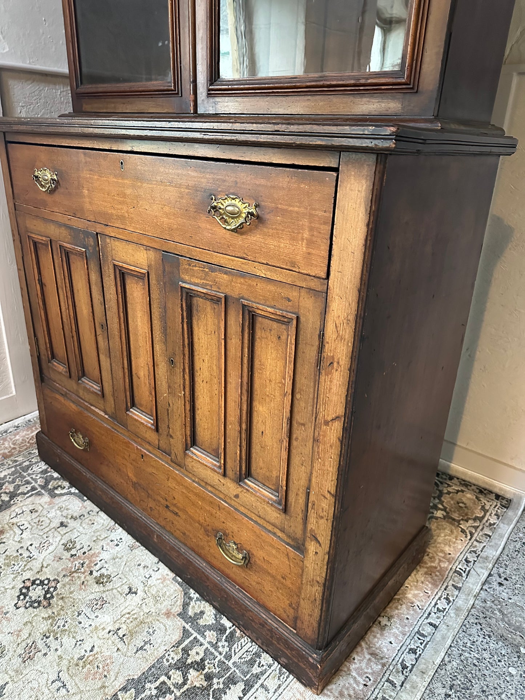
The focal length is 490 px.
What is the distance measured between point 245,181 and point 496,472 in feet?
4.27

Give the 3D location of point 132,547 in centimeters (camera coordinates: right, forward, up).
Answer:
(-36, 135, -54)

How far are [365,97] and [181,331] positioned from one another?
0.55m

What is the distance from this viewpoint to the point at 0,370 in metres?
1.79

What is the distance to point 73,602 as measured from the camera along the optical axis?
1.19 meters

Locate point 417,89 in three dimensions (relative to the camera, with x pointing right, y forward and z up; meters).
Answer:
(0.24, 0.75, 0.40)

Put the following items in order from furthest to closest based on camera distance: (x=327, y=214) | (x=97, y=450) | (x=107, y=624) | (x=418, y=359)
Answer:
(x=97, y=450), (x=107, y=624), (x=418, y=359), (x=327, y=214)

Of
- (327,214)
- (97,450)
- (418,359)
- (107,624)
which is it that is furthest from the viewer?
(97,450)

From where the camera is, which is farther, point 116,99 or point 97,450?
point 97,450

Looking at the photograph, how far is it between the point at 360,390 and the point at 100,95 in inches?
38.7

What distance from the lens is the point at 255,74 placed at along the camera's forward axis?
93 cm

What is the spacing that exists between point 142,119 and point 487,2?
60 cm

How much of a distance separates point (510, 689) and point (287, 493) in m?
0.65

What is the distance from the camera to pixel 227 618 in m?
1.16

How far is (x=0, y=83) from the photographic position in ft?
5.08

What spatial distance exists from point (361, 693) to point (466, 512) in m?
0.69

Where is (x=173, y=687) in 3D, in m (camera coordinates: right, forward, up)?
(-0.18, 1.01, -0.69)

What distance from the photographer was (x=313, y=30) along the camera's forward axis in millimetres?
862

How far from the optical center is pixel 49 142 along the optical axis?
1165 mm

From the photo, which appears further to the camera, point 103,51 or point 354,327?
point 103,51

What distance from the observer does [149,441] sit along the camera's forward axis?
124cm

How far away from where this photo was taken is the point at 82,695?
998 millimetres

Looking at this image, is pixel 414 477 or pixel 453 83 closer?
pixel 453 83
